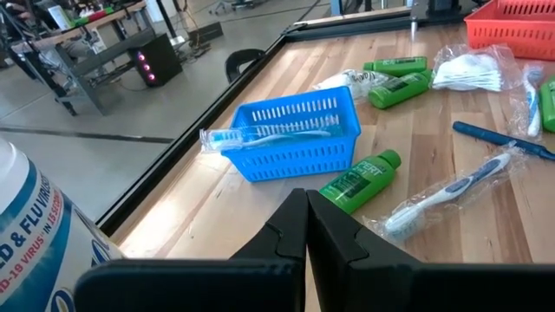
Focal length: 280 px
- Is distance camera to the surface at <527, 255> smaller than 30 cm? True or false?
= true
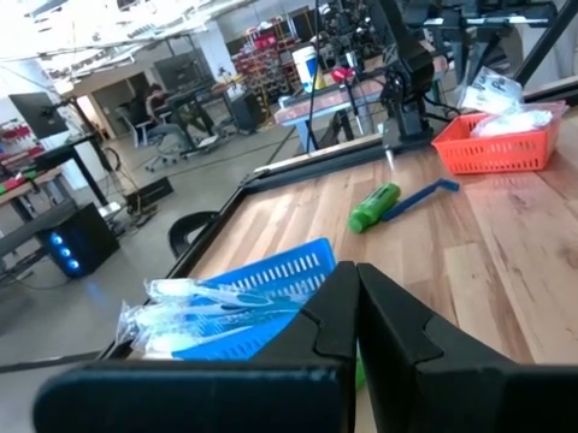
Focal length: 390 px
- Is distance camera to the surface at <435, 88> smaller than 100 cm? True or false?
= true
